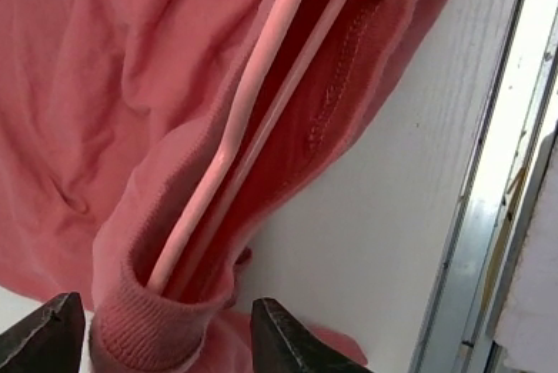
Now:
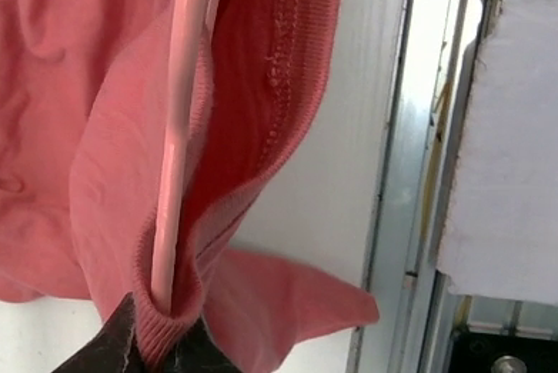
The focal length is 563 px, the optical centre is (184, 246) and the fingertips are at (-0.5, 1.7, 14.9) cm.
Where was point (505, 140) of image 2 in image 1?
out of view
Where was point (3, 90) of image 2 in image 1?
[94, 127]
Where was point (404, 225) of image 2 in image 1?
[466, 294]
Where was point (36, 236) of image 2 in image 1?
[86, 253]
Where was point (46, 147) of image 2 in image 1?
[115, 182]
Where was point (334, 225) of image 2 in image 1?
[399, 284]
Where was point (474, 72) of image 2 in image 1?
[550, 159]
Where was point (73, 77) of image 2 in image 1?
[151, 132]
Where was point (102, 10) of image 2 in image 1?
[189, 84]
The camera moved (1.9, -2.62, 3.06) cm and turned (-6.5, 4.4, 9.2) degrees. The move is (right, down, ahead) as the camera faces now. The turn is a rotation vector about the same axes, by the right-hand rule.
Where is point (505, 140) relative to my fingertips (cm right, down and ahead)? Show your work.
Match in image 1: out of view, so can't triangulate
Estimated depth ≈ 32.2 cm
Right of the camera ≈ 18.6 cm
Down from the camera ≈ -6.1 cm
From the fingertips = (right, down, depth) - fingertips = (18.6, -6.1, 32.2) - (-0.5, 1.7, 14.9) = (19.1, -7.8, 17.3) cm
Would the fingertips close on that exact spot? no
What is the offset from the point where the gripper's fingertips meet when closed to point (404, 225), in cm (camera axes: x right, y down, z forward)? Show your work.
Match in image 1: (466, 294)
Lens distortion: small
Without the rotation = (466, 294) rotated by (6.5, -4.4, -9.2) degrees = (413, 189)
Disparity in y = 189 - 225 = -36 px
Pixels from centre = 189 - 246 = -57 px
Depth = (focal length × move down - pixels from centre × move ahead) / disparity = (563 × (-2.62) - (-57) × 3.06) / (-36) = (-1475.06 - (-174.42)) / (-36) = -1300.64 / (-36) = 36.1 cm
Right of the camera = (x - centre x) × depth / focal length = (404 - 184) × 36.1 / 563 = 14.1 cm
Down from the camera = (y - centre y) × depth / focal length = (225 - 246) × 36.1 / 563 = -1.3 cm
From the fingertips = (right, down, depth) - fingertips = (14.1, -1.3, 36.1) - (-0.5, 1.7, 14.9) = (14.6, -3.0, 21.2) cm
Would the fingertips close on that exact spot? no
